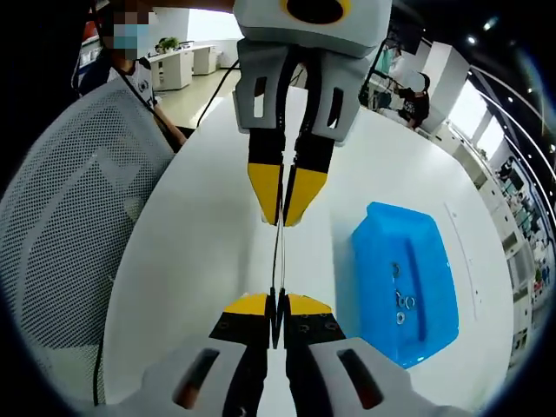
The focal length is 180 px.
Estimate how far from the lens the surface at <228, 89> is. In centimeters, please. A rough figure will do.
231 cm
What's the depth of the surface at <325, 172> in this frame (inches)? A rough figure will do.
4 in
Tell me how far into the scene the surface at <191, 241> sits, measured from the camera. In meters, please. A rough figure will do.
0.17 m
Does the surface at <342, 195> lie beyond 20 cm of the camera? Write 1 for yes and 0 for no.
1
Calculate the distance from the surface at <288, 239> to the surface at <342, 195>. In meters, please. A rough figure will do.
0.11 m
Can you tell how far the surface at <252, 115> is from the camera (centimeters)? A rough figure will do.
10 cm
